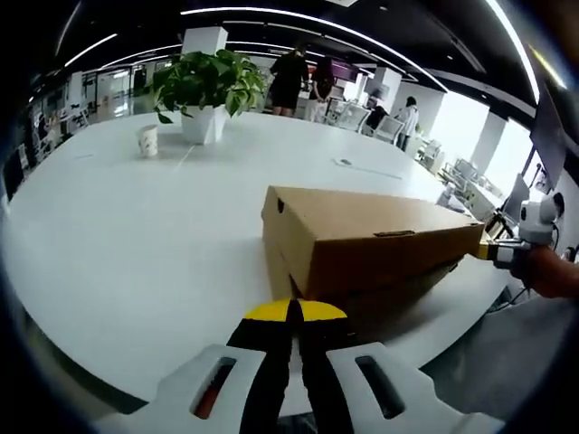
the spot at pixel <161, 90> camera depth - 34 cm.
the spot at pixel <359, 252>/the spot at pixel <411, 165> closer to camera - The spot at pixel <359, 252>.
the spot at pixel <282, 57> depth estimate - 206 cm.
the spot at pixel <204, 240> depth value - 26 cm.
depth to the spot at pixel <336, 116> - 305 cm.
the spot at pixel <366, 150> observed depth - 82 cm.
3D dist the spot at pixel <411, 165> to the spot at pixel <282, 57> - 246 cm.
